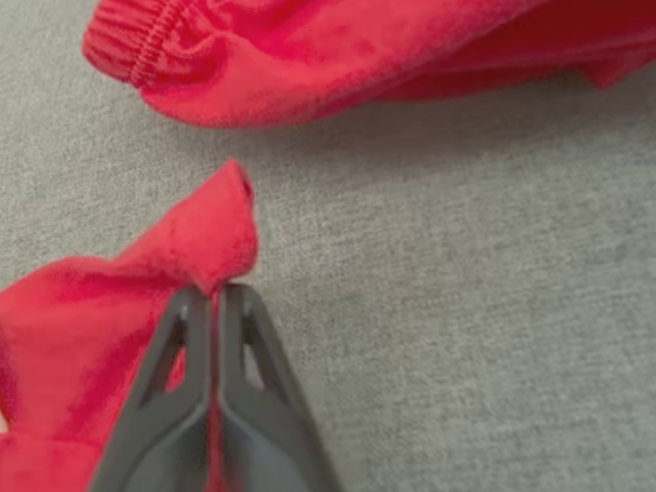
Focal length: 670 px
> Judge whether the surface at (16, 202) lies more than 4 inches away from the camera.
Yes
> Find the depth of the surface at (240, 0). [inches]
5.5 inches
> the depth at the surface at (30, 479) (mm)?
127 millimeters
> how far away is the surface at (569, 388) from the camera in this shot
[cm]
11.2 centimeters
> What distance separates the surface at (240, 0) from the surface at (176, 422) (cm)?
9.6 centimeters
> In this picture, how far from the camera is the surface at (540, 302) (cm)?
12.0 centimeters
